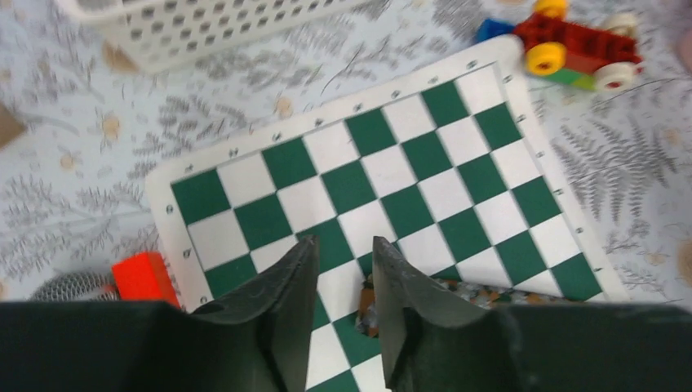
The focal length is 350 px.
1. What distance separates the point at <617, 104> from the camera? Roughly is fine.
The z-distance from the camera to the point at <617, 104> is 335 mm.
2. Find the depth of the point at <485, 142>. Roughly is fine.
The photo places the point at <485, 142> at a depth of 311 mm.
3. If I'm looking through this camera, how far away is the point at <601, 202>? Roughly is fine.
The point at <601, 202> lies at roughly 315 mm from the camera.
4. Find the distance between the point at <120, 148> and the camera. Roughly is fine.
The distance from the camera to the point at <120, 148> comes out to 276 mm.
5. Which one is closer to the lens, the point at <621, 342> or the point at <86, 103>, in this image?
Of the point at <86, 103> and the point at <621, 342>, the one nearer the lens is the point at <621, 342>.
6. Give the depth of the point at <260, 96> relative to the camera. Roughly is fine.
Measured from the camera, the point at <260, 96> is 297 mm away.
